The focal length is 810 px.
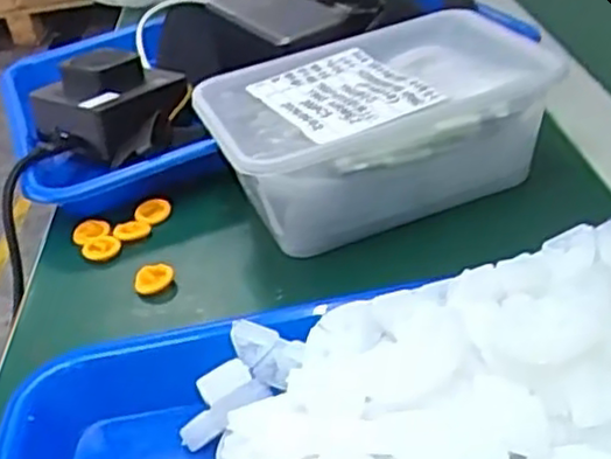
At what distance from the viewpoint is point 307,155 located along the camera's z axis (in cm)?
35.6

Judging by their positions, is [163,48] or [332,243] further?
[163,48]

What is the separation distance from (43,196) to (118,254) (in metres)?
0.057

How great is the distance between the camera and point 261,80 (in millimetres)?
442

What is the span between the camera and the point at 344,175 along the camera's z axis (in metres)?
0.376

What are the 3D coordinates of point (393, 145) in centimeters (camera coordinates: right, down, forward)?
(4.1, -3.9, 37.6)

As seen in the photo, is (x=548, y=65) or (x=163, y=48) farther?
(x=163, y=48)

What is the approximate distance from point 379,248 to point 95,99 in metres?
0.207

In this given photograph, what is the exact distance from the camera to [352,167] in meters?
0.374

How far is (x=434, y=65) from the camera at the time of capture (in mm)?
420

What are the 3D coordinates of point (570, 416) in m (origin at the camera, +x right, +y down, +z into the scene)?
(0.074, 0.052, 0.226)

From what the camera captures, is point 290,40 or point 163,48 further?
point 163,48

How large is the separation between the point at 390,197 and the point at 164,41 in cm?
31.7

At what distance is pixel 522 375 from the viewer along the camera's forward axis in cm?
23.1

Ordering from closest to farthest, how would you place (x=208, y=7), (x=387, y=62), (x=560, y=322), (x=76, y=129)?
(x=560, y=322)
(x=387, y=62)
(x=76, y=129)
(x=208, y=7)

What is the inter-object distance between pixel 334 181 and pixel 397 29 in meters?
0.128

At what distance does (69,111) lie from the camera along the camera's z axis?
495 mm

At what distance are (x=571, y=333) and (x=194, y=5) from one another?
1.556ft

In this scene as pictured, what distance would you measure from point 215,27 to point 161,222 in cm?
20.1

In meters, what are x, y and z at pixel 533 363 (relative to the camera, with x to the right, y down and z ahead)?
(0.064, 0.038, 0.230)

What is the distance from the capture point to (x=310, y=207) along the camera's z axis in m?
0.380

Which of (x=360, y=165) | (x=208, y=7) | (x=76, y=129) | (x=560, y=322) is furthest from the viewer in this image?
(x=208, y=7)

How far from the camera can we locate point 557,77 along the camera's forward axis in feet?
1.255
